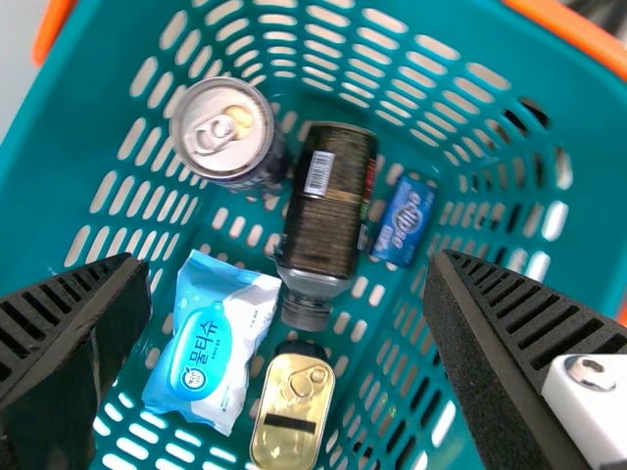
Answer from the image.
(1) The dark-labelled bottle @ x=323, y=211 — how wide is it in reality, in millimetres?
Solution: 59 millimetres
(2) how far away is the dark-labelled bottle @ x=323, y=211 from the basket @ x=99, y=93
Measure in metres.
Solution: 0.163 metres
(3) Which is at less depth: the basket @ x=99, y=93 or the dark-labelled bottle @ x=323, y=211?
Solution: the basket
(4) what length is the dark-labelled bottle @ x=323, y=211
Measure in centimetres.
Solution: 16.5 centimetres
